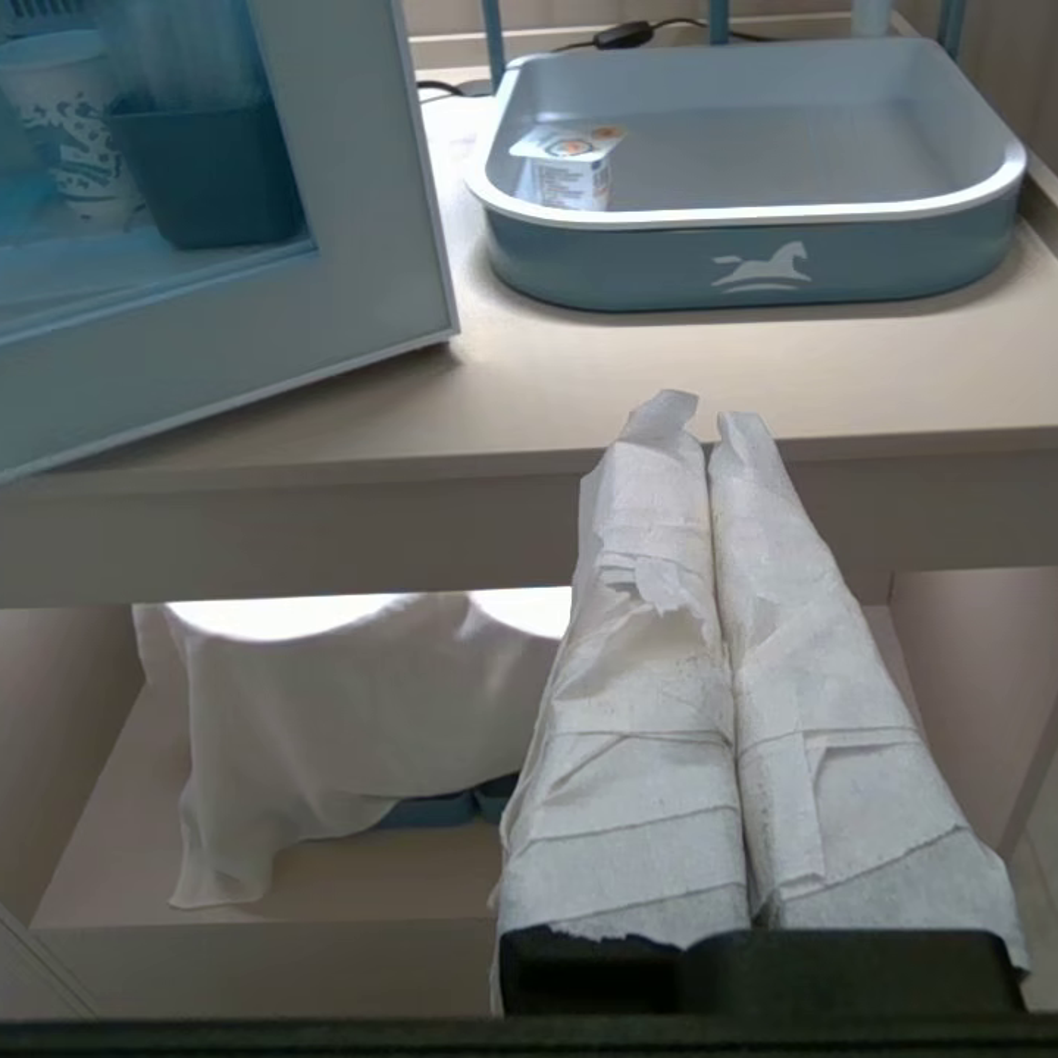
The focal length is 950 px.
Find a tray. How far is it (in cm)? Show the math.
Position in the image: (756, 250)
Endpoints: (474, 191), (1027, 158)
Apparent size = sqrt((1027 - 474)^2 + (191 - 158)^2) = 554 px
Physical size: about 33.0 cm
Depth = focal length * physical size / apparent size = 950 * 33.0 / 554 = 56.6 cm
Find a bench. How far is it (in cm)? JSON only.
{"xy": [851, 397], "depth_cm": 48.1}
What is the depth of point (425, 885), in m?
0.83
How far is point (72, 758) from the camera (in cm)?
88.8
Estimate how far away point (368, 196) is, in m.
0.47
